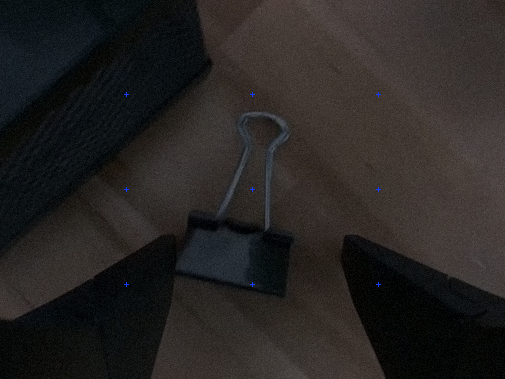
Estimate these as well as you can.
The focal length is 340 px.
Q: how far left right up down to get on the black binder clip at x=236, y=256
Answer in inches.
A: Left 0.4 inches; down 0.1 inches
